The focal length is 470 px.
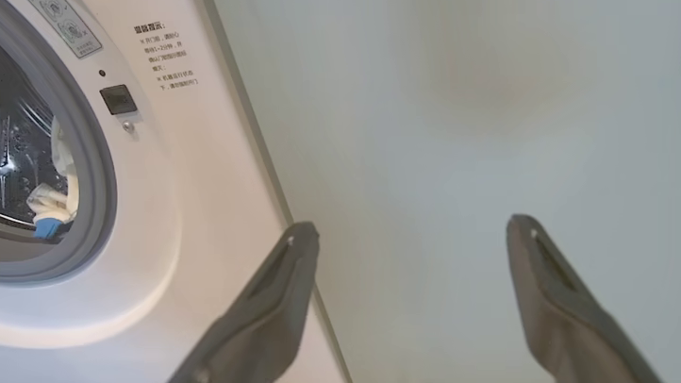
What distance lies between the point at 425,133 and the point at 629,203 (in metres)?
0.176

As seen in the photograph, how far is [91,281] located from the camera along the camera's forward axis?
19.62 inches

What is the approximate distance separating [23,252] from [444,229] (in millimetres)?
449

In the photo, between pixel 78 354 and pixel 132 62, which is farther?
pixel 78 354

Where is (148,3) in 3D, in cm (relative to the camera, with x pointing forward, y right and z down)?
(31.0, -12.3, -12.2)

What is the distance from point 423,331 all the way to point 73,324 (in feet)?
1.240

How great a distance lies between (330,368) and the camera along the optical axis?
1.610ft

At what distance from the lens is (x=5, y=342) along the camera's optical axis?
54.8cm

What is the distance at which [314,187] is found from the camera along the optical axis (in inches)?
14.52

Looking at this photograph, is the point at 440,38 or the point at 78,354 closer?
the point at 440,38

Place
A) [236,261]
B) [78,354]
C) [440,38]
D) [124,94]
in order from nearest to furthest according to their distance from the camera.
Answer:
[440,38], [124,94], [236,261], [78,354]

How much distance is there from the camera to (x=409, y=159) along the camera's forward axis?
343 millimetres

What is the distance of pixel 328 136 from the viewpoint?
13.50 inches

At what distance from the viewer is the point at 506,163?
0.332m

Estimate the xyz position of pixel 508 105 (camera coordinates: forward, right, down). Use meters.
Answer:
(0.308, 0.118, -0.060)

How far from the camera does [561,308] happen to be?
0.240 feet

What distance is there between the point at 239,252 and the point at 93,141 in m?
0.147

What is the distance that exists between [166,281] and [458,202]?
282 mm

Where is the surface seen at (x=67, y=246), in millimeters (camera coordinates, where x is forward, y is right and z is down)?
(476, -258, 53)

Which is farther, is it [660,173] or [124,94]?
[124,94]

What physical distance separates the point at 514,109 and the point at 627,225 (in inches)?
5.81

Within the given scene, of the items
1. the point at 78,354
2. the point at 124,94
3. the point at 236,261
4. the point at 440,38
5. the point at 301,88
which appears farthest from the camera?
the point at 78,354

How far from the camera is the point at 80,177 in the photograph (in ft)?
1.385
